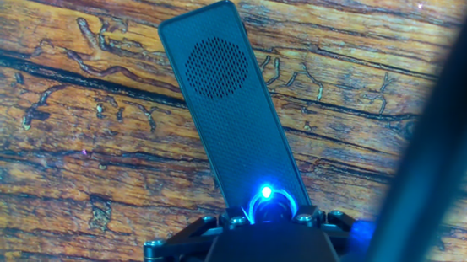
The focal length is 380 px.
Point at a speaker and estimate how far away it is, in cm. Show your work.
Position in the image: (203, 37)
Edges: (194, 11), (261, 188)
Size in the image = √((261 − 194)² + (188 − 11)²) = 189 px
True size ≈ 13.7 cm
Depth = focal length × true size ÷ size in the image = 380 × 13.7 ÷ 189 = 27.5 cm
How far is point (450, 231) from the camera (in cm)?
34.8
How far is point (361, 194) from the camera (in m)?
0.344
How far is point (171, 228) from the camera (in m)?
0.339
